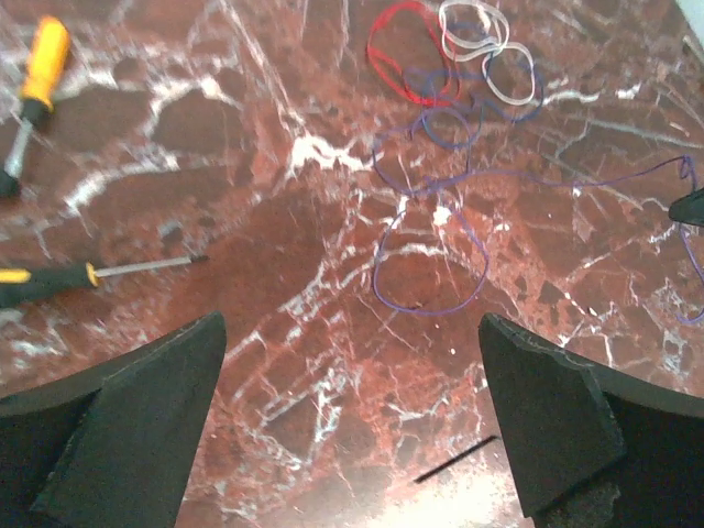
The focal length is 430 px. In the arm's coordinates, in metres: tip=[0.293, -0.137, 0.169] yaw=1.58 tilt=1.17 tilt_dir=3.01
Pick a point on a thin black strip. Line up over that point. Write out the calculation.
Thin black strip: at (457, 459)
Going straight down, the gripper lands at: (268, 352)
Error right in the picture ≈ 0.149 m
Error up in the picture ≈ -0.080 m
Picture right, in the arm's axes = (cos(yaw), sin(yaw)) = (cos(1.58), sin(1.58)) = (-0.009, 1.000)
Picture up, in the arm's axes = (-sin(yaw), cos(yaw)) = (-1.000, -0.009)
Move = error right × picture right + error up × picture up = 0.149 × (-0.009, 1.000) + (-0.080) × (-1.000, -0.009) = (0.079, 0.150) m
Target = tip + move = (0.293, -0.137) + (0.079, 0.150) = (0.372, 0.013) m
Distance to move = √(0.079² + 0.150²) = 0.170 m
Lined up already (within 0.02 m)? 0.170 ≥ 0.02, so no
